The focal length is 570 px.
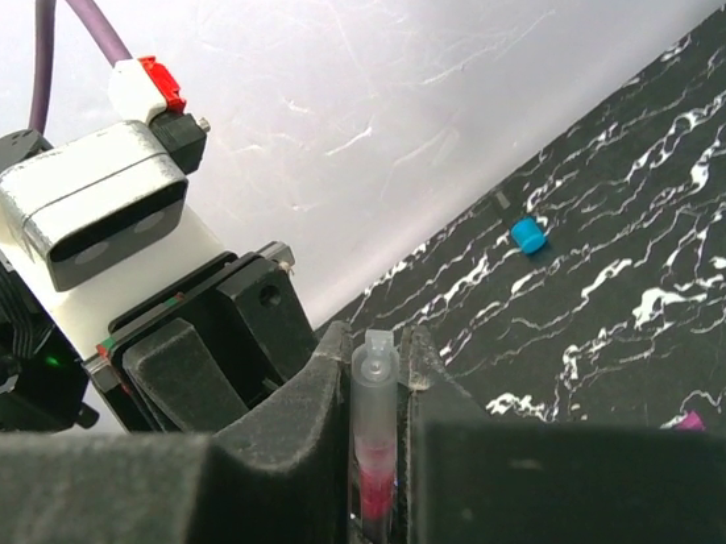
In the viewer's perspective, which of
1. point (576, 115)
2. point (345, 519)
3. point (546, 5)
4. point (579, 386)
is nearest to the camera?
point (345, 519)

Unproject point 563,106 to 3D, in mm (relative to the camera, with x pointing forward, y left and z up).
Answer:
(643, -232, 192)

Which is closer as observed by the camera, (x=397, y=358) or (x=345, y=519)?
(x=345, y=519)

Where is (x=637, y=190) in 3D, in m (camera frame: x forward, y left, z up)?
(0.522, -0.261, 0.078)

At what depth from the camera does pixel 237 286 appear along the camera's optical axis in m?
0.19

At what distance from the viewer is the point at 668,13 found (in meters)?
0.62

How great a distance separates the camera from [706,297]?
1.379 ft

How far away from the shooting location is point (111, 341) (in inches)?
7.20

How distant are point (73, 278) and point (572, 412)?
0.38 m

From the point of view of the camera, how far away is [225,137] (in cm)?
59.2

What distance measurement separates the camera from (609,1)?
23.75 inches

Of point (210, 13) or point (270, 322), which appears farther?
point (210, 13)

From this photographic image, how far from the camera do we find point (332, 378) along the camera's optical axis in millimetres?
104

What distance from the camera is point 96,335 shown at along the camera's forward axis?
188mm

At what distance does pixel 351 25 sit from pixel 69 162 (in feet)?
1.51

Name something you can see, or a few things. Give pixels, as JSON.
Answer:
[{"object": "clear cap", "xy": [376, 402]}]

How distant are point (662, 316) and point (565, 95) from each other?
317 mm

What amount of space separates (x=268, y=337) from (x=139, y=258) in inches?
1.92
